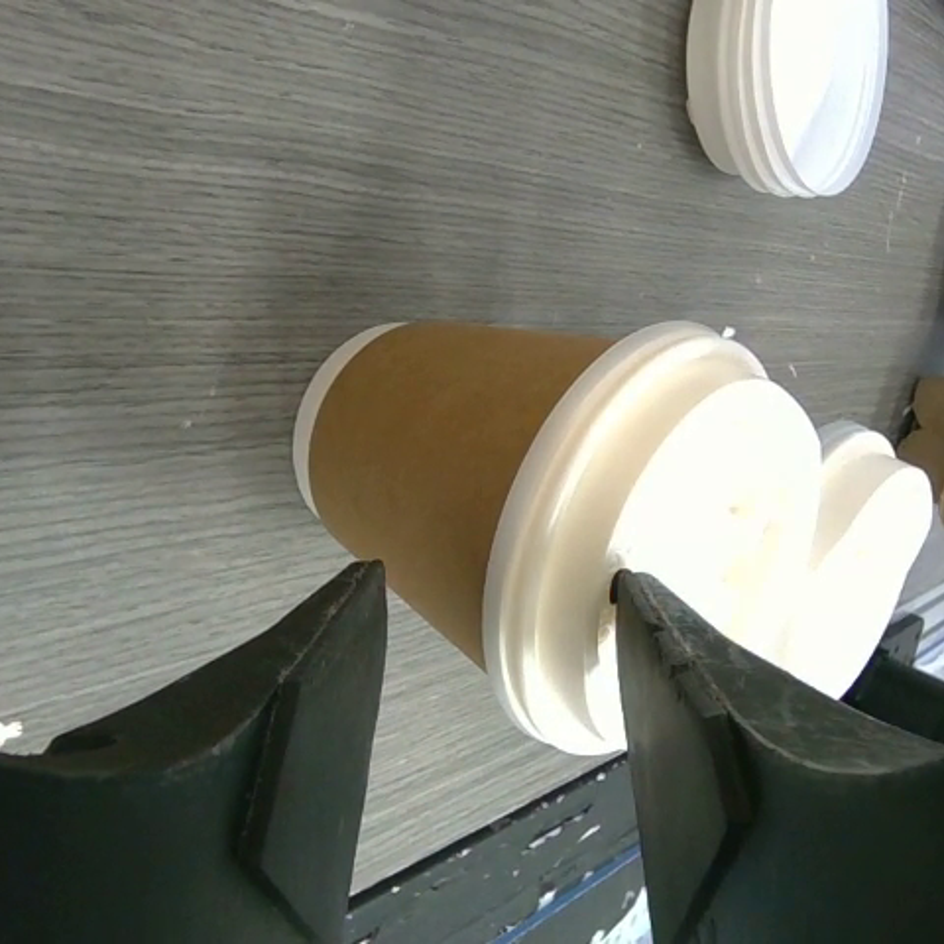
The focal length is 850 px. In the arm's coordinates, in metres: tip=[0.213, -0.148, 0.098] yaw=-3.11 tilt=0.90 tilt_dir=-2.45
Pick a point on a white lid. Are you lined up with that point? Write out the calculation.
White lid: pixel (665, 486)
Where the gripper would land if it went straight down: (497, 578)
Offset right in the picture ~ 0.024 m
Offset up in the picture ~ 0.015 m
Picture right, in the arm's axes = (cos(yaw), sin(yaw)) = (cos(-3.11), sin(-3.11)) = (-1.000, -0.032)
Picture up, in the arm's axes = (-sin(yaw), cos(yaw)) = (0.032, -1.000)
Move = offset right * picture right + offset up * picture up = 0.024 * (-1.000, -0.032) + 0.015 * (0.032, -1.000) = (-0.024, -0.016) m
Target = tip + move = (0.213, -0.148) + (-0.024, -0.016) = (0.189, -0.164) m
Length of the move = sqrt((-0.024)**2 + (-0.016)**2) = 0.029 m
Lined up (within 0.02 m)? 0.029 >= 0.02, so no
